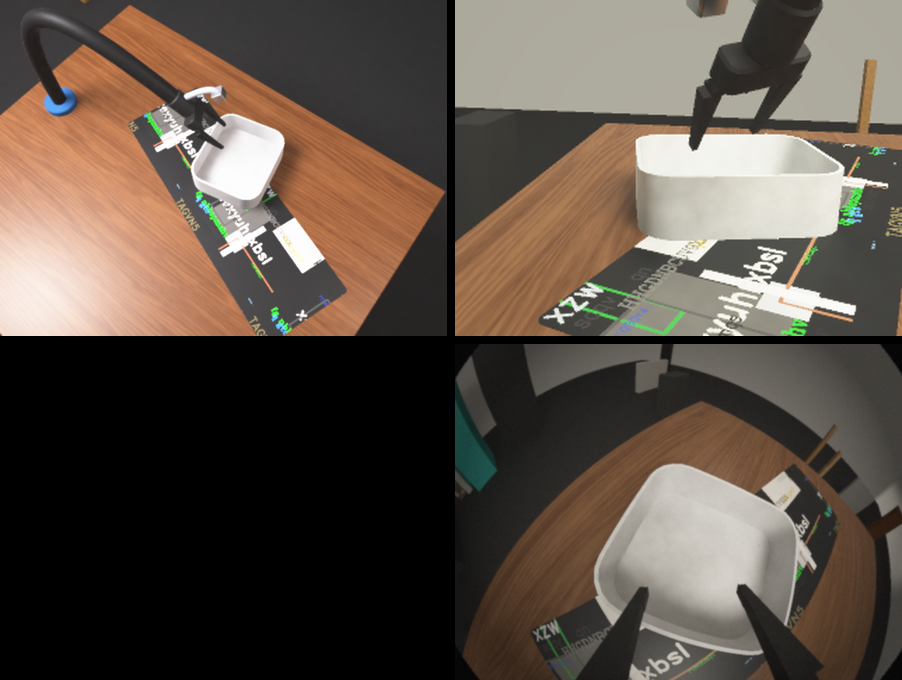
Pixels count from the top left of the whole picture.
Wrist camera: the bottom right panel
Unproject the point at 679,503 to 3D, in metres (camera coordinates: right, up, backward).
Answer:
(0.003, 0.013, -0.248)

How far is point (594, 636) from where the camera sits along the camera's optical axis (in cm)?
14.2

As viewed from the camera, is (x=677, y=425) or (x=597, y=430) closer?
(x=677, y=425)

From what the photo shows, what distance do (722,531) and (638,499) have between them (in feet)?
0.438

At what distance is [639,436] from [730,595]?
1.127 feet

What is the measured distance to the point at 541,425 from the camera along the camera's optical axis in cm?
140.9

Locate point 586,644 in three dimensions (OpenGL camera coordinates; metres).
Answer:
(-0.117, -0.167, -0.134)

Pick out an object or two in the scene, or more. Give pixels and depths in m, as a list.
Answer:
- bin (699,558): 0.211 m

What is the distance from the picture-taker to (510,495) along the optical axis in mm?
903

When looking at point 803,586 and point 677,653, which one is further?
point 803,586

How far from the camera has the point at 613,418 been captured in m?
1.523

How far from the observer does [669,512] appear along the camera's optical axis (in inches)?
9.39

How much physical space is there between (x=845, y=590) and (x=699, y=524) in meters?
0.406

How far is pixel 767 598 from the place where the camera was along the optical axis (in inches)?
7.05

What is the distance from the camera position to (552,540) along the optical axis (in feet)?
0.626

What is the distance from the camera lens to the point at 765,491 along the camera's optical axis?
11.66 inches

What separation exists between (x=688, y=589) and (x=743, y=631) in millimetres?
102

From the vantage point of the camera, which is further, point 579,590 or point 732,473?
point 732,473
